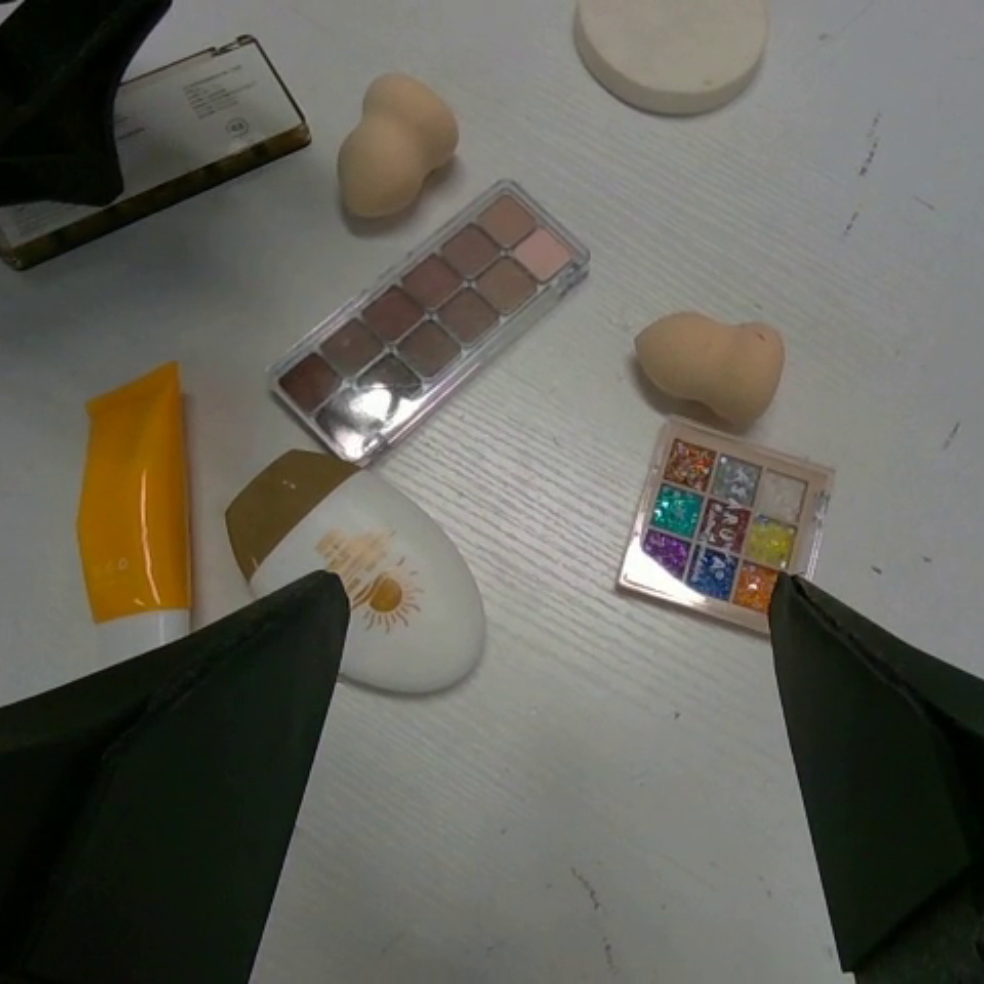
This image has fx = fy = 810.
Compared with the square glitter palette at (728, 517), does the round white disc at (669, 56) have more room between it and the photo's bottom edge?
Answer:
Yes
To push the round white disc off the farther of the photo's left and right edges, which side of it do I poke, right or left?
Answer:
Right
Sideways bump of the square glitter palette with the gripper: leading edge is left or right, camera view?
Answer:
Right
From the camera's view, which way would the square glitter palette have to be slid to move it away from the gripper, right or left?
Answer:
Right
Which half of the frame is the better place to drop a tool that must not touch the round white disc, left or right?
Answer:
Left
